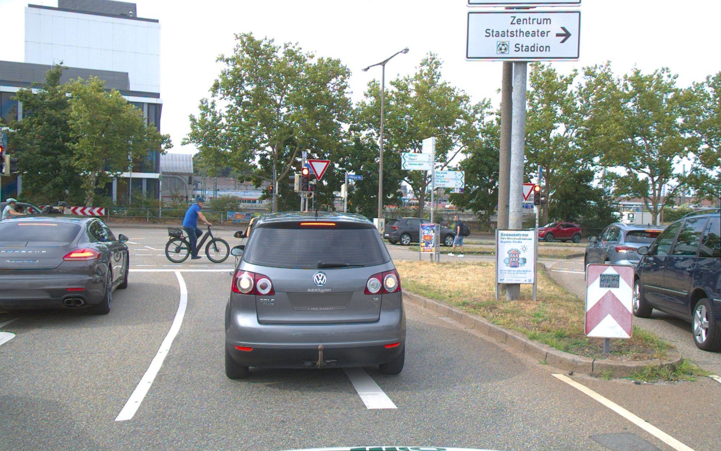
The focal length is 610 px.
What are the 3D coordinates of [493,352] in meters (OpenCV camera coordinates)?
(1.47, 1.44, 6.98)

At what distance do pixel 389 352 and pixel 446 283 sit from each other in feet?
24.2

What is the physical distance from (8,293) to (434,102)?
3993 cm

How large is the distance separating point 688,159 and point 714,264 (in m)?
50.6

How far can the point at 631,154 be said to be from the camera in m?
54.7

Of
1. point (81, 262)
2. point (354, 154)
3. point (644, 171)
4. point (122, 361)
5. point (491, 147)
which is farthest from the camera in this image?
point (644, 171)

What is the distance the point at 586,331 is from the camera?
249 inches

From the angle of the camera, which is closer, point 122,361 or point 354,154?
point 122,361

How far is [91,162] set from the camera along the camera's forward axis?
3944cm

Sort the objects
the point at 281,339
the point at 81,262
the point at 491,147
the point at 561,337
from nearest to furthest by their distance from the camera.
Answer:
1. the point at 281,339
2. the point at 561,337
3. the point at 81,262
4. the point at 491,147

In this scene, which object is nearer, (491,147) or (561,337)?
(561,337)

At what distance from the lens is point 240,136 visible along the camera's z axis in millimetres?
43519

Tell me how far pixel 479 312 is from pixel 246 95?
1472 inches

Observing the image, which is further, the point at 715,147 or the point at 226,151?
the point at 715,147

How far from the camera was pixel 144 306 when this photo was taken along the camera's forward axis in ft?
32.4

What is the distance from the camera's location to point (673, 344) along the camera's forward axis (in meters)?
7.80

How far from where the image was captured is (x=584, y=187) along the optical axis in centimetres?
5377

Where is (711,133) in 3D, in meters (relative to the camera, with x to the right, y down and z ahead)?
(31.63, -7.72, 55.65)

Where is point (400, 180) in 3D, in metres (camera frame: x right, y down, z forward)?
(2.52, -2.98, 45.44)

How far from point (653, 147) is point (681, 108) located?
421 cm

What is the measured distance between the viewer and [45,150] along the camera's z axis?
39902mm

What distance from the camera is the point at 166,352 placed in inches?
264

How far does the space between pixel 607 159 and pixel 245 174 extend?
1144 inches
